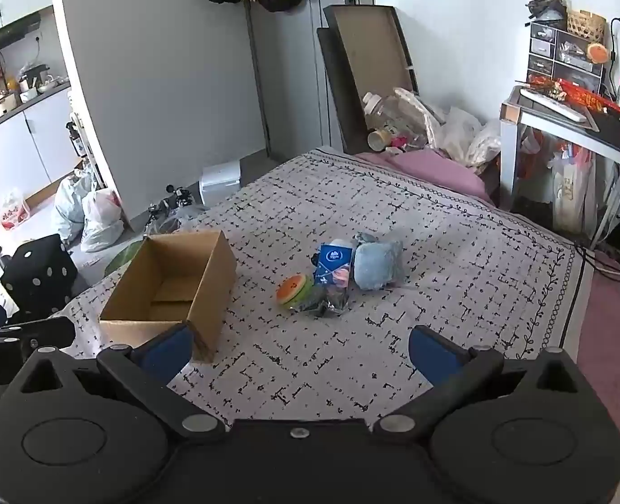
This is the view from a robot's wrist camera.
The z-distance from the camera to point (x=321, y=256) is 0.53 meters.
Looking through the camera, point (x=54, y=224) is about 1.39 meters away.
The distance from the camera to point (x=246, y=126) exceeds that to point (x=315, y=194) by 1.00 meters.
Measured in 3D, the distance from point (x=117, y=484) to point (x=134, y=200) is 1.65 meters.
